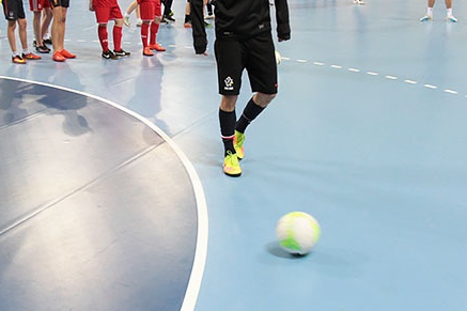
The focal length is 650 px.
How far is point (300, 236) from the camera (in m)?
3.984
